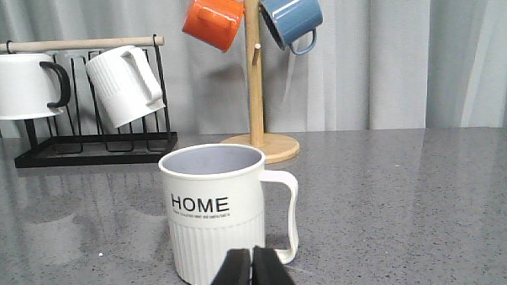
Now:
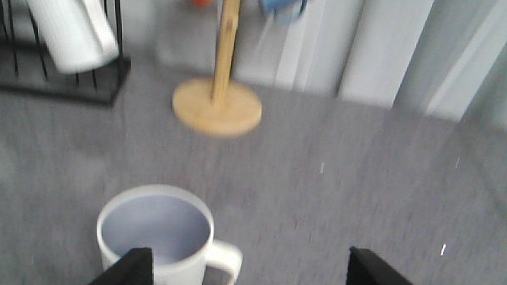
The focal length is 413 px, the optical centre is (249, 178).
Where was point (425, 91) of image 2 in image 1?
[452, 106]
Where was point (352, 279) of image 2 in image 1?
on the gripper
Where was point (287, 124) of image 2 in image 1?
[326, 149]
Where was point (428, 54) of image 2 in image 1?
[443, 70]
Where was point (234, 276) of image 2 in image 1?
[291, 191]
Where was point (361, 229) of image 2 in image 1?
[422, 199]
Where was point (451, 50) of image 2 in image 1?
[463, 60]
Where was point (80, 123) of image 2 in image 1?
[136, 172]
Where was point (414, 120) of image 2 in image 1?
[451, 132]
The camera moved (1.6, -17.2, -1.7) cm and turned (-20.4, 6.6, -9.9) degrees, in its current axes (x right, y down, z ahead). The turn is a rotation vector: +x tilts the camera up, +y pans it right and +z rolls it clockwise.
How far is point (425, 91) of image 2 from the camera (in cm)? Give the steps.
Same point in image 1: (452, 106)
Lens distortion: small
Corrected for the turn = (452, 106) rotated by (20.4, -6.6, 9.9) degrees = (438, -17)
Disparity in y = -17 - 91 = -108 px
Pixels from centre = -17 - 178 = -195 px
Depth = (focal length × move down - pixels from centre × move ahead) / disparity = (413 × (-17.2) - (-195) × (-1.7)) / (-108) = (-7103.6 - 331.5) / (-108) = -7435.1 / (-108) = 68.8 cm
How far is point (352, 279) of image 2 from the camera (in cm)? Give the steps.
Same point in image 1: it moves with the camera, so can't triangulate
Estimated depth ≈ 11.0 cm
